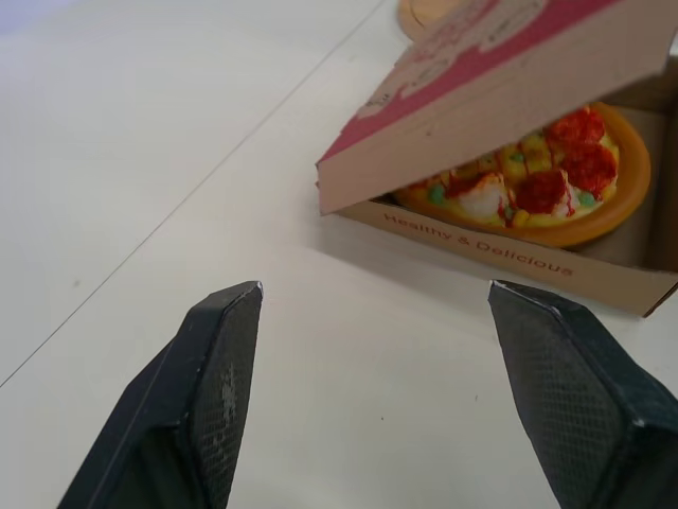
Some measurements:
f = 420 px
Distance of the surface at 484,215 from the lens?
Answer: 24.9 centimeters
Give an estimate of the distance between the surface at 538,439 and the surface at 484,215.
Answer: 18.7 centimeters
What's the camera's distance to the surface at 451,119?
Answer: 17.7 centimeters
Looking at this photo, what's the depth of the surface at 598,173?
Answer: 24.8 centimeters
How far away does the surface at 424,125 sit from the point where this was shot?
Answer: 19.0 centimeters
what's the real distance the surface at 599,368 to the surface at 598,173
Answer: 22.9 centimeters
